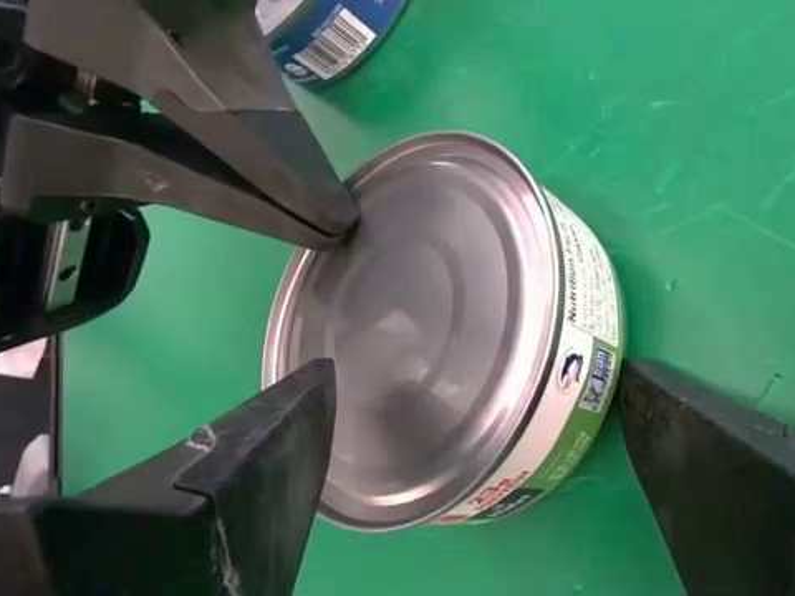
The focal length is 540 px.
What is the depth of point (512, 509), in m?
0.112
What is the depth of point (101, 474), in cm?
26.1
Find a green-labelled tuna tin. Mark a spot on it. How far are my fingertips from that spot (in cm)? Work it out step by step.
Where the fingertips would meet: at (490, 386), depth: about 10.9 cm
Green-labelled tuna tin: at (461, 312), depth: about 10.8 cm
Ahead = object depth - fingertip depth = 10.8 - 10.9 = -0.1 cm
Right of the fingertips: about -0.6 cm
Down from the fingertips: about -1.5 cm
Straight-line distance = sqrt(ahead^2 + right^2 + down^2) = sqrt((-0.1)^2 + (-0.6)^2 + (-1.5)^2) = 1.6 cm
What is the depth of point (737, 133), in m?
0.110
